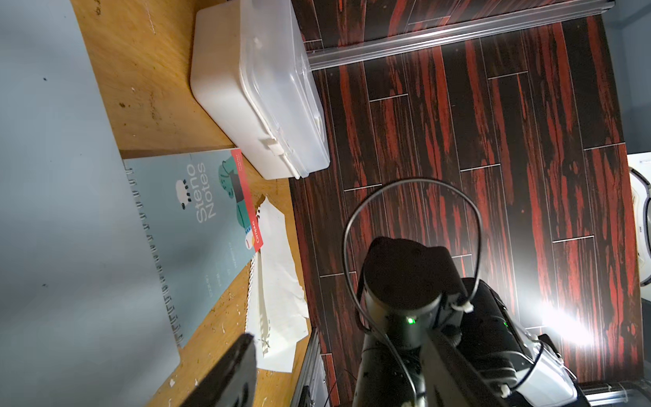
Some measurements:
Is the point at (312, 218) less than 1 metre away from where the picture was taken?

yes

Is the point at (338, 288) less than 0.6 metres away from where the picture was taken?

no

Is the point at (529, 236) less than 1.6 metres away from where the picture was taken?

yes

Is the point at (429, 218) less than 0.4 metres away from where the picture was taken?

no

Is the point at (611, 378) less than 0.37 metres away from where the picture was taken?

no

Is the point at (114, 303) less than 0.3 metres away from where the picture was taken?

yes

